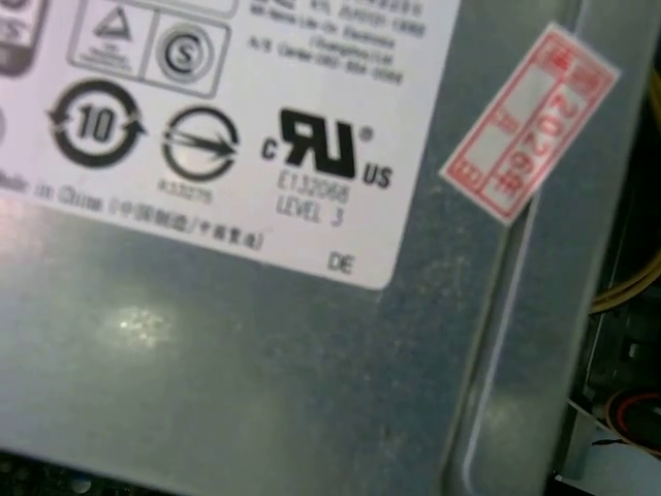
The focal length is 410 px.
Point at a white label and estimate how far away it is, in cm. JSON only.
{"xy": [206, 103], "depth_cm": 3.1}
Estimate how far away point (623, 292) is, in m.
0.117
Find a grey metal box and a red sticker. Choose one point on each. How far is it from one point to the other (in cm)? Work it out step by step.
Grey metal box: pixel (258, 352), depth ≈ 3.2 cm
Red sticker: pixel (533, 119), depth ≈ 3.2 cm
Offset in the image plane ≈ 2.8 cm
Depth offset = 3.2 - 3.2 = 0.0 cm
Total distance = sqrt(offset in the image plane^2 + depth offset^2) = sqrt(2.8^2 + 0.0^2) = 2.8 cm
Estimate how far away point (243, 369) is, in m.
0.032
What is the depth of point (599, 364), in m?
0.181
